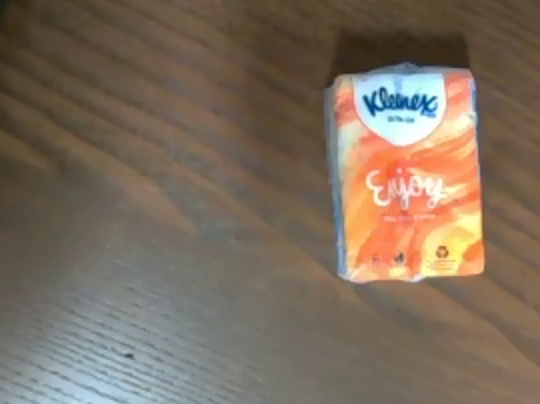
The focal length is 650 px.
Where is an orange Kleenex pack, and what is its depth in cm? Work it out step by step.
Location: (399, 109)
Opposite edges: (399, 67), (409, 278)
Size in pixels = √((409 - 399)² + (278 - 67)²) = 211 px
True size ≈ 7.5 cm
Distance = focal length × true size / size in pixels = 650 × 7.5 / 211 = 23.1 cm
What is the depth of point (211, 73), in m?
0.250
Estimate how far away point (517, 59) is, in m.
0.259
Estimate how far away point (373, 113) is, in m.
0.228
